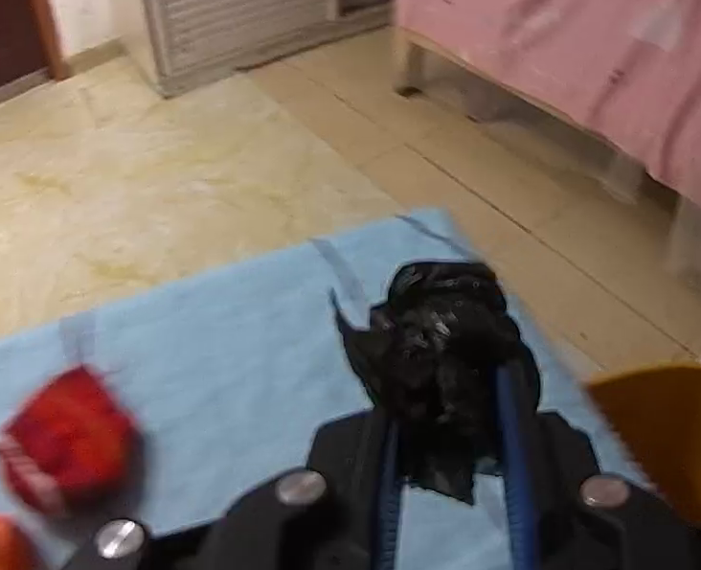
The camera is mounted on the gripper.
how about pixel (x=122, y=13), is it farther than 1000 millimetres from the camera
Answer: Yes.
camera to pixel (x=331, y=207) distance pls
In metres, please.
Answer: 1.587
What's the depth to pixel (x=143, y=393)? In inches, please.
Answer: 11.9
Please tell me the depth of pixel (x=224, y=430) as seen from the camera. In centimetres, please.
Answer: 28.5
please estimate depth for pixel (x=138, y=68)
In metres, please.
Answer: 2.261
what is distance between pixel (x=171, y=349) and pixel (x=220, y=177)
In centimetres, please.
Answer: 145.7
